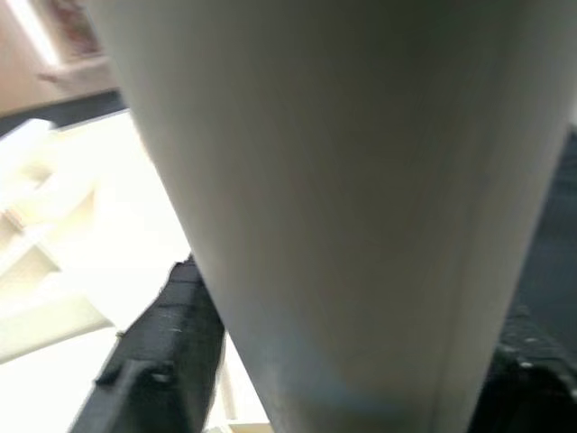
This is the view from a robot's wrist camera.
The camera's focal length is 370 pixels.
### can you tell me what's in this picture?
a smooth, tapered grey object fills the middle of the view close to the camera, with dark gripper fingers on either side and a bright, blurry pale structure behind it on the left.

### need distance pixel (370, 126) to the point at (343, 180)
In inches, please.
0.3 inches

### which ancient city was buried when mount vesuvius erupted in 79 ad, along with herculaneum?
pompeii

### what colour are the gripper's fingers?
black

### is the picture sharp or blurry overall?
blurry

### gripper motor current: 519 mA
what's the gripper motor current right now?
the gripper motor current is 519 mA.

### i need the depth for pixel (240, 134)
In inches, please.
1.8 inches

